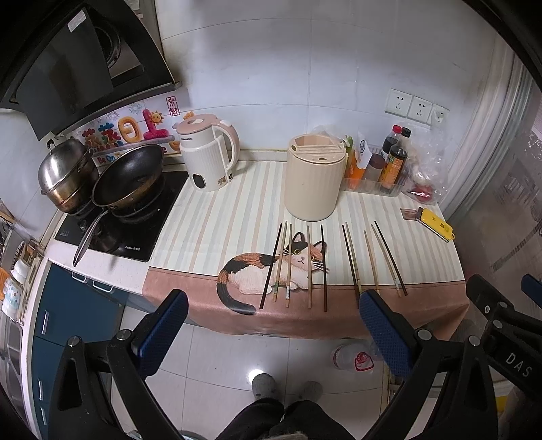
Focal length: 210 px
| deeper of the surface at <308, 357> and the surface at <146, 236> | The surface at <308, 357>. |
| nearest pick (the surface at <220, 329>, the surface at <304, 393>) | The surface at <220, 329>. |
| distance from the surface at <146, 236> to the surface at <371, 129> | 83.3 centimetres. |
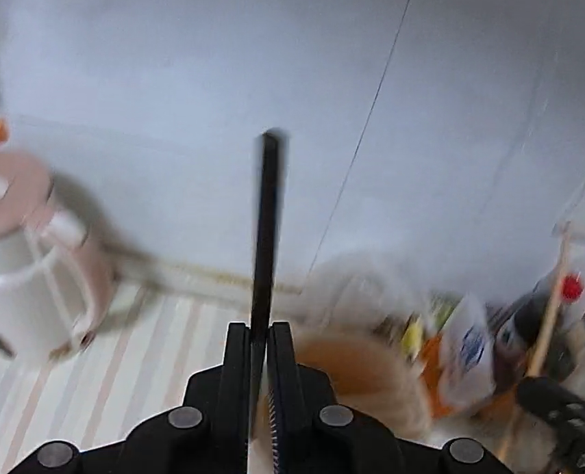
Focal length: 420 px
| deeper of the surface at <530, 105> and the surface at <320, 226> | The surface at <320, 226>. |
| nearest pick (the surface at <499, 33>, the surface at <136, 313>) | The surface at <499, 33>. |
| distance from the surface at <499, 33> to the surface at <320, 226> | 28.1 centimetres. |
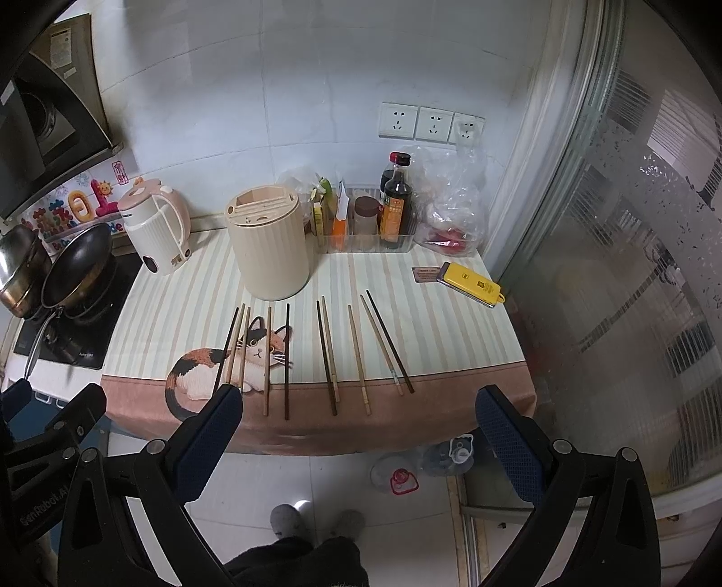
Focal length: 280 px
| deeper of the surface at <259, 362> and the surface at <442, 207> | The surface at <442, 207>. |
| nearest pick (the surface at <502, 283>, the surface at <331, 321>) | The surface at <331, 321>. |
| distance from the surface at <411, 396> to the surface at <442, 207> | 43.2 centimetres. |
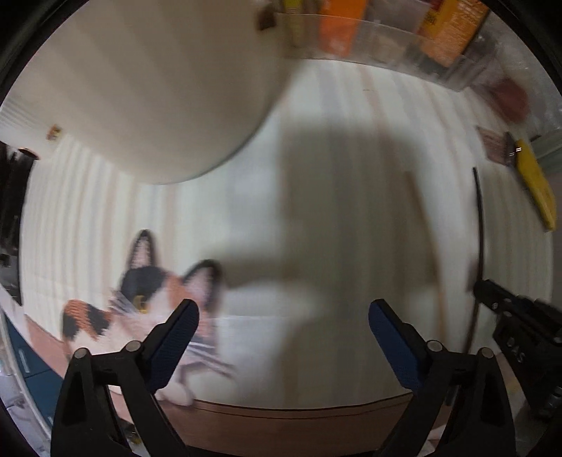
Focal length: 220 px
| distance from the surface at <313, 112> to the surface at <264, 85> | 5.4 centimetres. |
